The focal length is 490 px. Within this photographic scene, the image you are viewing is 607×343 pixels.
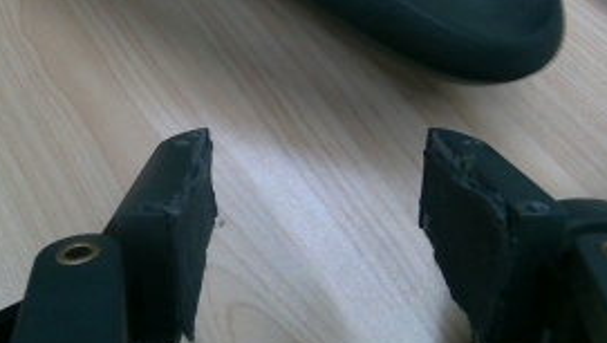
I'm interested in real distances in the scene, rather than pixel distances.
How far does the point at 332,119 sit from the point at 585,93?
4.26 inches

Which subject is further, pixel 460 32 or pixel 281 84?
pixel 281 84

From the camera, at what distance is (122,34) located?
200 millimetres

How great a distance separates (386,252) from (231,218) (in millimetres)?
55

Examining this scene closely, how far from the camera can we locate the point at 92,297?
6.0 cm

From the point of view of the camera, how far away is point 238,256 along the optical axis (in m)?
0.17

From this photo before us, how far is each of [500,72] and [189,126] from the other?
0.12 meters

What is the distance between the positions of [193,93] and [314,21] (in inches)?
2.47

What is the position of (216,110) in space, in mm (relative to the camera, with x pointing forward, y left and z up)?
(189, 35, 24)

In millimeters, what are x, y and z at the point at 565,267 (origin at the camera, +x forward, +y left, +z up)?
(71, -37, -13)

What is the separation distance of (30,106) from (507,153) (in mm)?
187

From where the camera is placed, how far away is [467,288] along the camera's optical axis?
0.283ft

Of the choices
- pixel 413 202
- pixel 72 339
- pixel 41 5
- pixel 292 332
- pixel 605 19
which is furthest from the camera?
pixel 605 19

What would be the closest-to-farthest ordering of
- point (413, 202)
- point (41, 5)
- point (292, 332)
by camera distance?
point (292, 332) → point (413, 202) → point (41, 5)

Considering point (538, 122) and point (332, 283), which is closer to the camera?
point (332, 283)

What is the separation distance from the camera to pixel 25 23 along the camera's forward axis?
19.9 centimetres

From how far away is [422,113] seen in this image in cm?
19.6

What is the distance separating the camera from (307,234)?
6.80 inches

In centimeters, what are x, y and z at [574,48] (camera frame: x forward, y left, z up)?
(21.6, -11.9, 5.4)

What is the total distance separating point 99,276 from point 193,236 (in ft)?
0.07

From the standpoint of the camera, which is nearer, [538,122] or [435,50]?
[435,50]

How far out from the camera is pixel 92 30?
200mm

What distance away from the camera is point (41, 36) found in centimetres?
19.7
